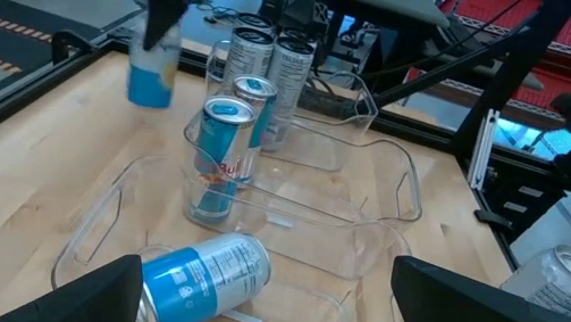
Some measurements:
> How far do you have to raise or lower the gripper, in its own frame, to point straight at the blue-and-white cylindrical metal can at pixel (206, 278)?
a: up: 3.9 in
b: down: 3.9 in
b
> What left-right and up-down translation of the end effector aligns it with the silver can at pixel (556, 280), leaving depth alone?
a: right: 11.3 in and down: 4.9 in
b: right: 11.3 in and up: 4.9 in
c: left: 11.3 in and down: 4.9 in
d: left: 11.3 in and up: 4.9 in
a
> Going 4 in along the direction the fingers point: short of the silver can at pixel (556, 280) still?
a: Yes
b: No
a
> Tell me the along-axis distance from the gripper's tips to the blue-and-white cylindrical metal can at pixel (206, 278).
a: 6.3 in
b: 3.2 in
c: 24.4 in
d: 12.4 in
a
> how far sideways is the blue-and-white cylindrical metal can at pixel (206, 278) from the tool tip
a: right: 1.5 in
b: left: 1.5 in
b
